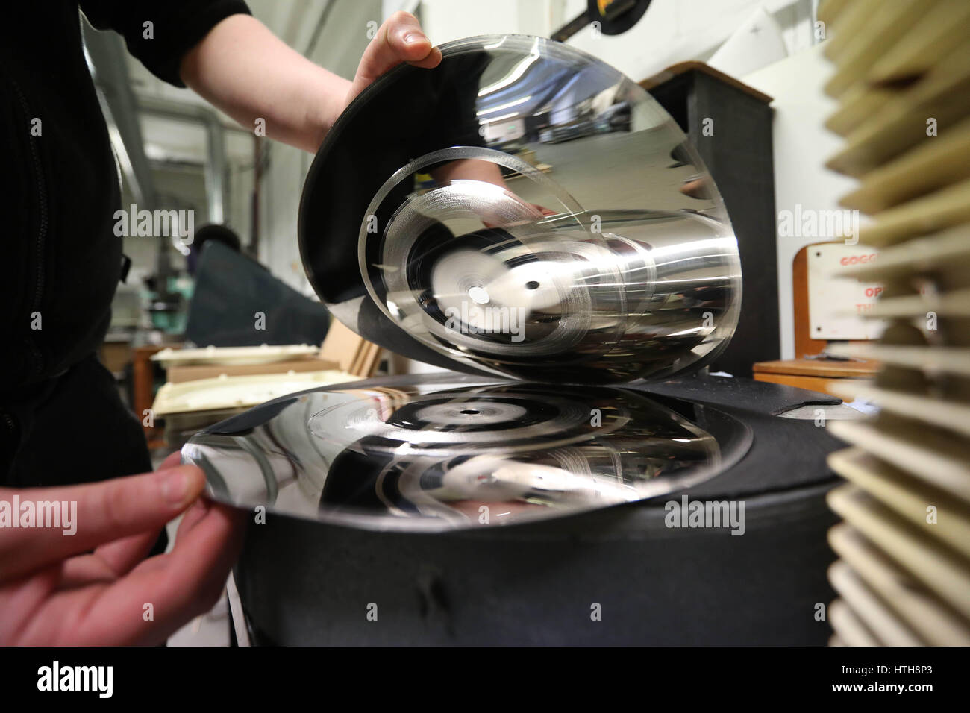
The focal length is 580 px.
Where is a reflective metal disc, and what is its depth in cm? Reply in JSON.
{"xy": [458, 452], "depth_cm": 33.6}
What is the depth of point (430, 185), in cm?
41.3
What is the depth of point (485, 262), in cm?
44.1
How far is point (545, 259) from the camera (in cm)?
42.0
